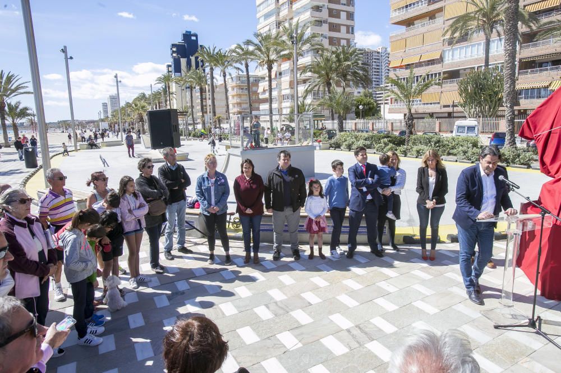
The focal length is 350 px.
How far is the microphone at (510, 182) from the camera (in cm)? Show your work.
Edges: (498, 176), (518, 189)
Physical size parallel to the image plane ≈ 26.4 cm
Size in the image = √((518 − 498)² + (189 − 176)²) = 24 px
Depth = focal length × physical size ÷ size in the image = 350 × 26.4 ÷ 24 = 385.0 cm
